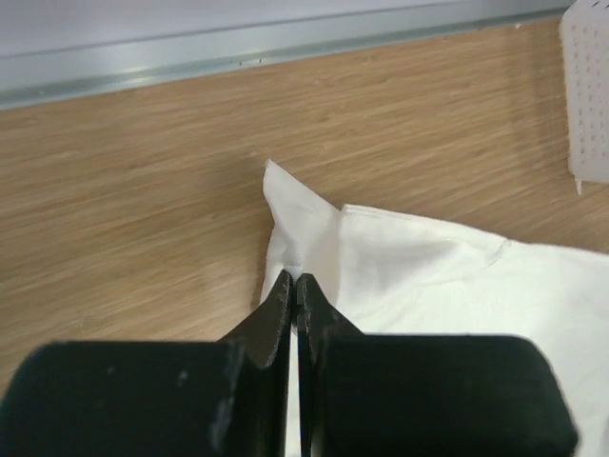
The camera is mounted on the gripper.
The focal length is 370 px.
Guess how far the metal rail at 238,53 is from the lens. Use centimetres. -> 29.4 cm
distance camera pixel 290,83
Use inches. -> 11.9 in
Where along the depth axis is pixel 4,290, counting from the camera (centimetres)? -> 22.8 cm
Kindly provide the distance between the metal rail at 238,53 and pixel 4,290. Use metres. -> 0.231 m
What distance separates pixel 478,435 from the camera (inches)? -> 1.2 in
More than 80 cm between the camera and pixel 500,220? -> no
